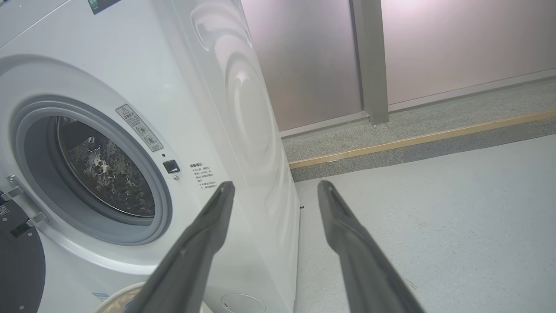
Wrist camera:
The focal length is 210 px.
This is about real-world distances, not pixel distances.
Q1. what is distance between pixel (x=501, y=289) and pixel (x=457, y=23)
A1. roughly 45.3 in

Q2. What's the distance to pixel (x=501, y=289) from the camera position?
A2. roughly 17.6 in

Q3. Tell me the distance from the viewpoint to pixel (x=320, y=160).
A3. roughly 40.0 in

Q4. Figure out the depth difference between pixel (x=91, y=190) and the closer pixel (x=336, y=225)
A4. roughly 17.5 in

